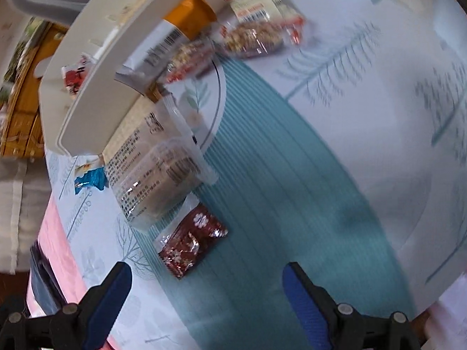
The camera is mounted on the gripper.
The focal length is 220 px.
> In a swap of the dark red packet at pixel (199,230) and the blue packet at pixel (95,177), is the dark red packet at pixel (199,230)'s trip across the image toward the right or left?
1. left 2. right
1
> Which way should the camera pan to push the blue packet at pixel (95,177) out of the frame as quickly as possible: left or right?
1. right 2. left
1
